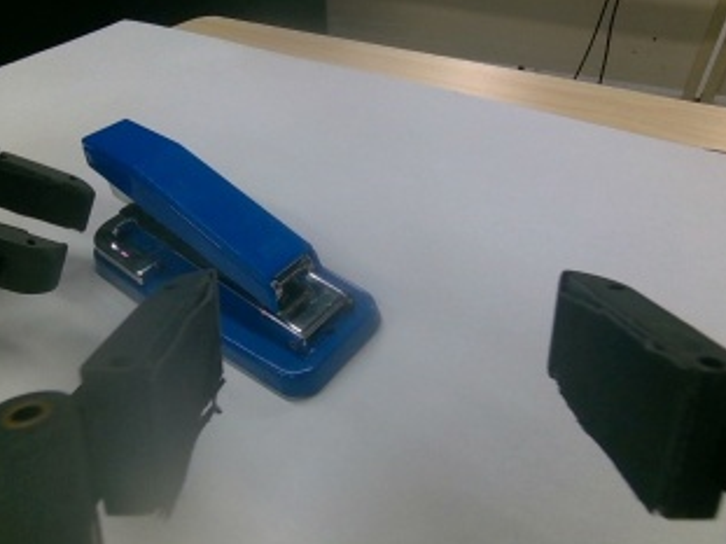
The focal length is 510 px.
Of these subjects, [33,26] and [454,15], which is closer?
[33,26]

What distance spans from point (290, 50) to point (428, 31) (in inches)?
43.31

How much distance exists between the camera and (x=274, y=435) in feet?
0.53

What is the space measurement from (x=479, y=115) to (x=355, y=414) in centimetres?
21.4

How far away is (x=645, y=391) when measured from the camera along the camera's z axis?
7.3 centimetres

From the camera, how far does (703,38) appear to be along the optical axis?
1146mm

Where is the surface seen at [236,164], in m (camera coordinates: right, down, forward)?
(-0.073, -0.062, 0.289)

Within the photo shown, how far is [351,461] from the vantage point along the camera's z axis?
15.4 cm

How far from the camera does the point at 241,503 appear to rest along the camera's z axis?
14.7 centimetres

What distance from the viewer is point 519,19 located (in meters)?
1.29

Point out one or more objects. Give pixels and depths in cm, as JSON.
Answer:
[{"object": "stapler", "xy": [197, 220], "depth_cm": 17.3}]

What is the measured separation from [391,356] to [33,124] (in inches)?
12.90

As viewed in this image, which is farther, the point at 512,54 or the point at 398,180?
the point at 512,54

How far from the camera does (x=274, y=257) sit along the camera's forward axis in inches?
6.65

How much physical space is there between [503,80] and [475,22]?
3.602 ft

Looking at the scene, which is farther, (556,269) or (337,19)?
(337,19)

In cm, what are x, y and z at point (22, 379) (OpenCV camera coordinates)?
(-12.8, 4.0, 18.4)

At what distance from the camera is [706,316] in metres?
0.19
